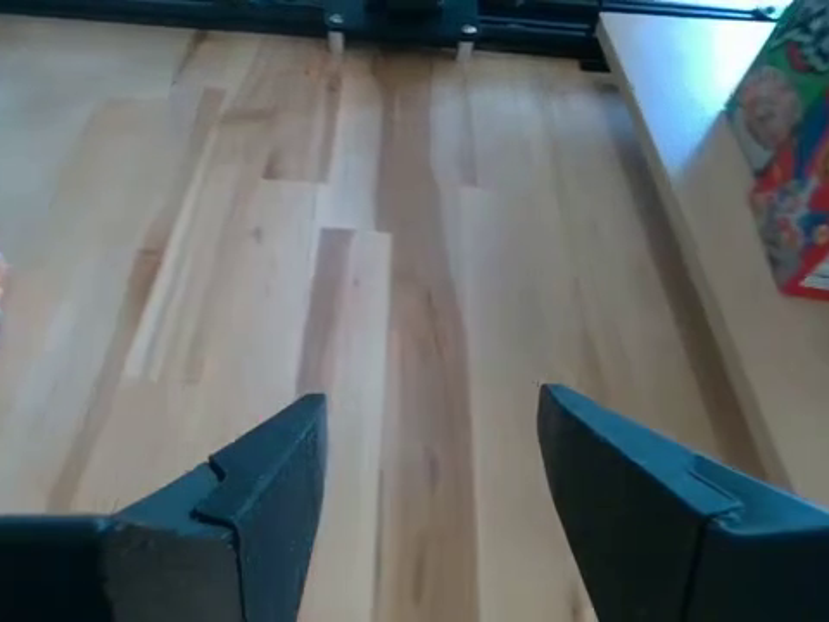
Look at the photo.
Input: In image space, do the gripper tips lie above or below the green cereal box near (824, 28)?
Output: below
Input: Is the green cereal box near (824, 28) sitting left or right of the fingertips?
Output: right
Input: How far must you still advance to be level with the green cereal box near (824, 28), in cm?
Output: 21.8 cm
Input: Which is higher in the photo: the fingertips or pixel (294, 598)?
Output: the fingertips
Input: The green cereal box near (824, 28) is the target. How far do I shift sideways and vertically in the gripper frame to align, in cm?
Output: 21.2 cm to the right and 9.1 cm up
